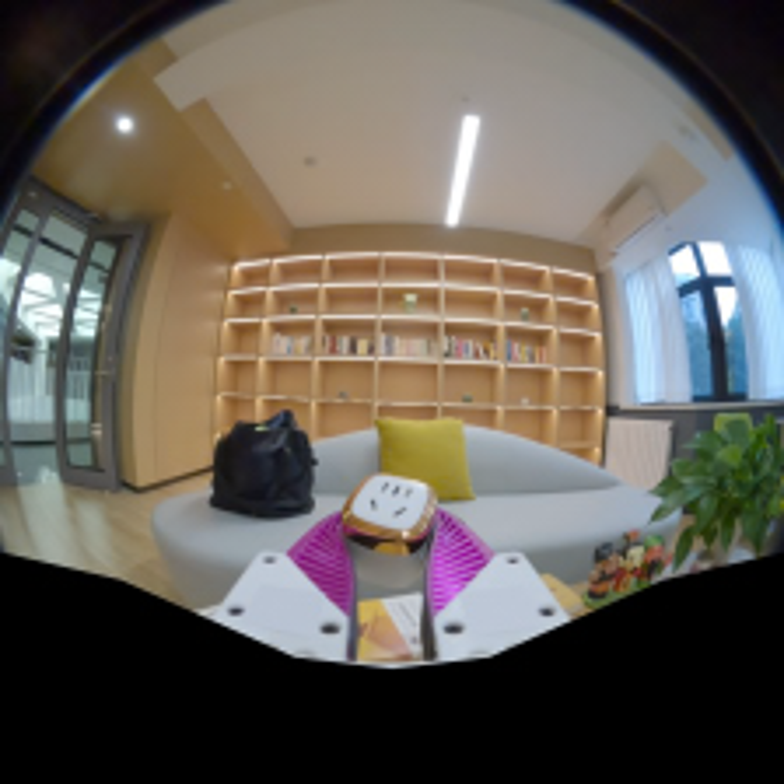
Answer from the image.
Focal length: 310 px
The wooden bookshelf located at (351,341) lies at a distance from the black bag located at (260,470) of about 211.7 cm.
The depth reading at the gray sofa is 113.5 cm.
